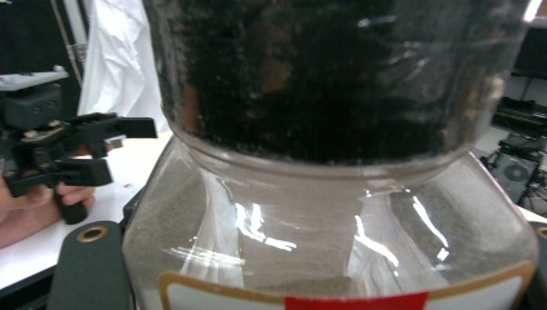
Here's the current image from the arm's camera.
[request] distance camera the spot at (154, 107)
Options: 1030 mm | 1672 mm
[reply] 1672 mm
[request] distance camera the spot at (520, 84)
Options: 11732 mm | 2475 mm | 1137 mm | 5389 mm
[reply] 2475 mm
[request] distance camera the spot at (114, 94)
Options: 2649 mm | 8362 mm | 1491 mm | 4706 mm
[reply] 1491 mm
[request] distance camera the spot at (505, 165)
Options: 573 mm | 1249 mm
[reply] 1249 mm
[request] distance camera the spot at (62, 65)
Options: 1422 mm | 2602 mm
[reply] 1422 mm
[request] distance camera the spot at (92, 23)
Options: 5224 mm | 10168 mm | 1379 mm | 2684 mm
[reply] 1379 mm
